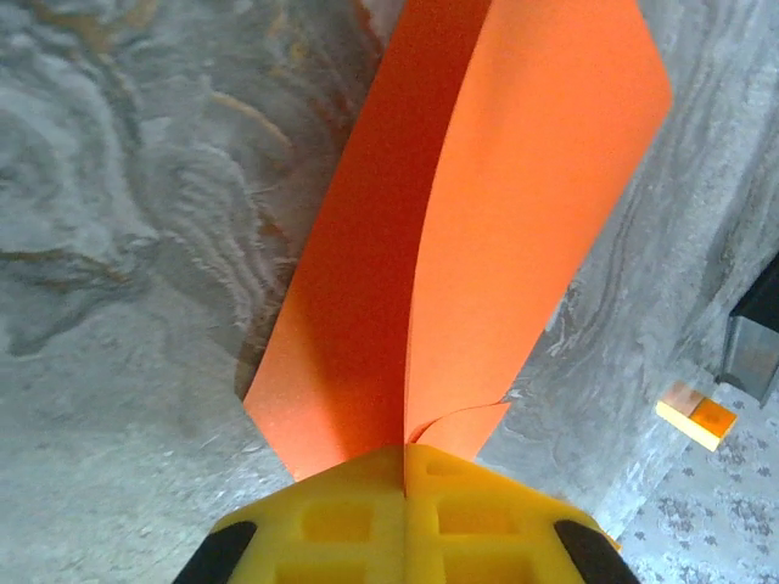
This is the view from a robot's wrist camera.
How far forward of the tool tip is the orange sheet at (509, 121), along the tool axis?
3.3 cm.

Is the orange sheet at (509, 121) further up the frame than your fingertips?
Yes.

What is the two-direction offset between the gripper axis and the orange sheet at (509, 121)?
Right by 2.1 cm and up by 6.2 cm.

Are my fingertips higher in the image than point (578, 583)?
Yes.

